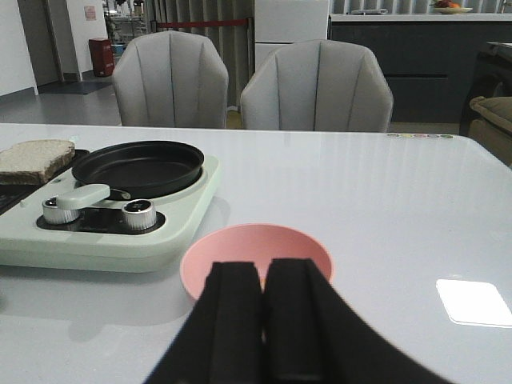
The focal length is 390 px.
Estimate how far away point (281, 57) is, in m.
1.317
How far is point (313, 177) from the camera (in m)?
0.659
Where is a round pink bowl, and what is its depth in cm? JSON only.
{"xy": [257, 243], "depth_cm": 39.1}
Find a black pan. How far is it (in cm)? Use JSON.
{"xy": [148, 170], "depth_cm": 54.5}
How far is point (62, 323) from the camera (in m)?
0.359
